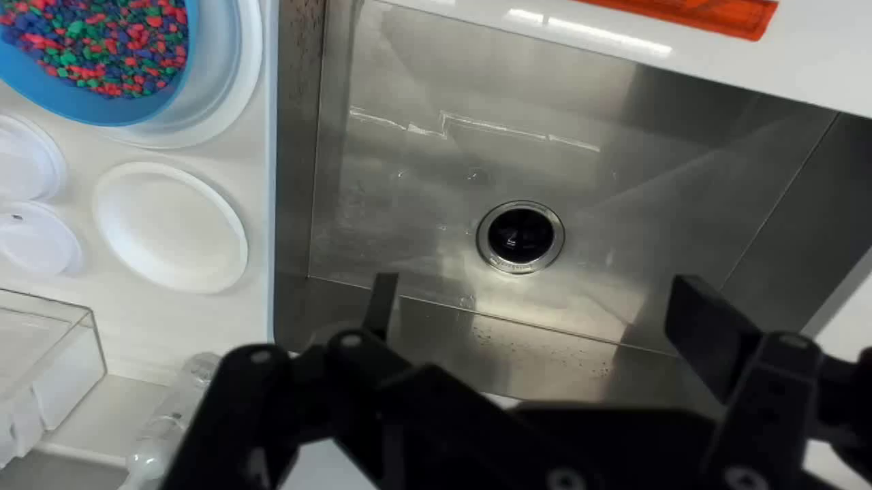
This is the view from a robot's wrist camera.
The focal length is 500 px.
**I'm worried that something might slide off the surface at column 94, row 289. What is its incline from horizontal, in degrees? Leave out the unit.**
0

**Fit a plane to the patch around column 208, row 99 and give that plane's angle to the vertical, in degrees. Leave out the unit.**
77

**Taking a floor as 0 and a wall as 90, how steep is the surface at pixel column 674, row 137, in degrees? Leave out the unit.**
1

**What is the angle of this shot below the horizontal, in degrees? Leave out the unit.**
56

